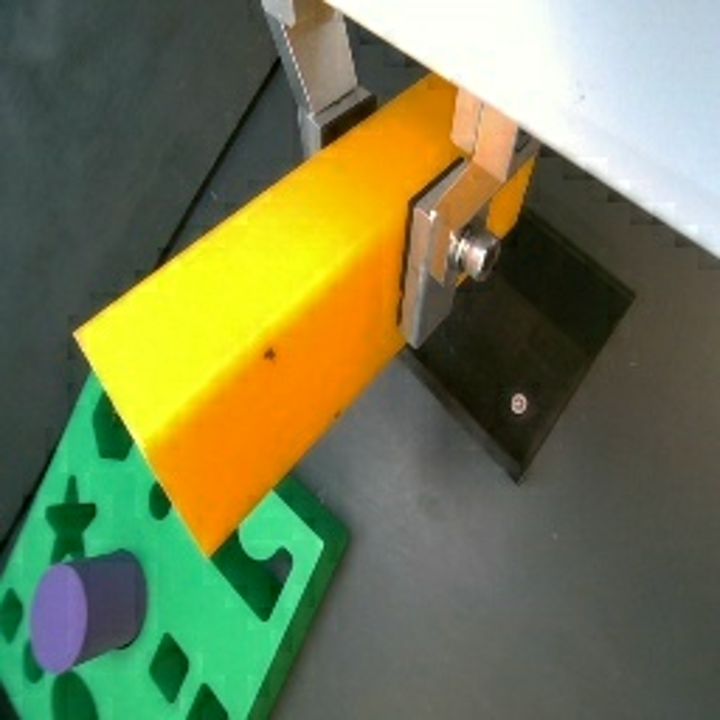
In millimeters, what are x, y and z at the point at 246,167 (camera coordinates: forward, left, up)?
(399, 96, 133)

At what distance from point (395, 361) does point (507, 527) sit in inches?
4.54

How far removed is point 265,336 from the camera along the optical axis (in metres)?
0.104

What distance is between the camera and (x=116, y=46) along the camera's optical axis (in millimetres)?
355

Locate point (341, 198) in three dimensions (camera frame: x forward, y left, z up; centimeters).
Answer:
(12.8, 0.3, 3.6)

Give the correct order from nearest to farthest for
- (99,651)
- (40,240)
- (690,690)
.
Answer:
(690,690)
(99,651)
(40,240)

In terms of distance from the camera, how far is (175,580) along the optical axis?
0.309m

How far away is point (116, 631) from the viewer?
0.292m

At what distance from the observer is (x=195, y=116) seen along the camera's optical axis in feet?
1.270

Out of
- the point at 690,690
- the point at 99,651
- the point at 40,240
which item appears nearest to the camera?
the point at 690,690

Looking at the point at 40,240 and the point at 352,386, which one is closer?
the point at 352,386

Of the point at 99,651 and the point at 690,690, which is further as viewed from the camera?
the point at 99,651

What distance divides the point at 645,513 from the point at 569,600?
6.0cm

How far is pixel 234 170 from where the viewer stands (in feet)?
1.322

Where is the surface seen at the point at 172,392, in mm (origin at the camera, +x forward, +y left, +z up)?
(93, 38, -5)

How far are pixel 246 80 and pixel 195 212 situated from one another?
101mm

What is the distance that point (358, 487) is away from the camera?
0.326 meters

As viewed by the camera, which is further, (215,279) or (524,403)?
(524,403)

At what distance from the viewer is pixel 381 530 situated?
31.6cm

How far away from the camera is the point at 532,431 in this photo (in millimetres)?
285

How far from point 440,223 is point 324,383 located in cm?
4.8

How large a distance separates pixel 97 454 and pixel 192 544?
4.24 inches
